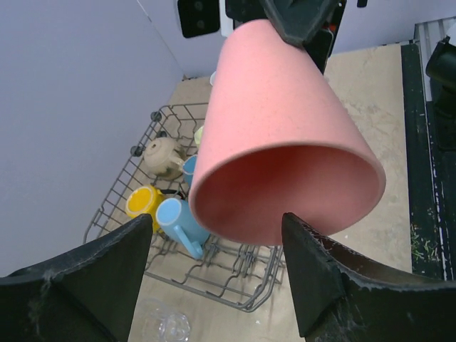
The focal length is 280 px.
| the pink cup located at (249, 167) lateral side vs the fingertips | right |
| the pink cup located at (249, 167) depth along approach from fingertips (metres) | 0.04 |
